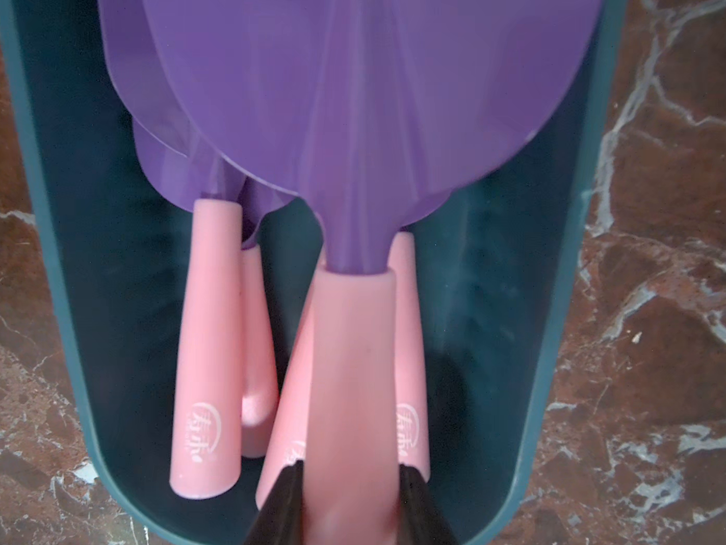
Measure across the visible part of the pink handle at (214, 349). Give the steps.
Real size ≈ 2.2 cm
Edges: (179, 347), (242, 351)
Size in pixels = √((242 - 179)² + (351 - 347)²) = 63 px
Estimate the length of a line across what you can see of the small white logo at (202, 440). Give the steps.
Real size ≈ 2.0 cm
Edges: (202, 462), (204, 402)
Size in pixels = √((204 - 202)² + (462 - 402)²) = 60 px
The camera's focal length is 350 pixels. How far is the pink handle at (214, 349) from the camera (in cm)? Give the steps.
Distance from the camera = focal length · real size / size in pixels = 350 · 2.2 / 63 = 12.2 cm
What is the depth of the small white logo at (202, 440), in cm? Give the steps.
Distance from the camera = focal length · real size / size in pixels = 350 · 2.0 / 60 = 11.7 cm
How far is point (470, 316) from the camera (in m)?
0.17
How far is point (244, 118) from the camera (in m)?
0.07
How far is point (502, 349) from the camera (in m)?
0.14
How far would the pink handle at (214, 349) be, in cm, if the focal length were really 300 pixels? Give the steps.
Distance from the camera = focal length · real size / size in pixels = 300 · 2.2 / 63 = 10.5 cm
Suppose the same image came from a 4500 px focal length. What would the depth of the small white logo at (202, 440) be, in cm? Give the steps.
Distance from the camera = focal length · real size / size in pixels = 4500 · 2.0 / 60 = 150.0 cm
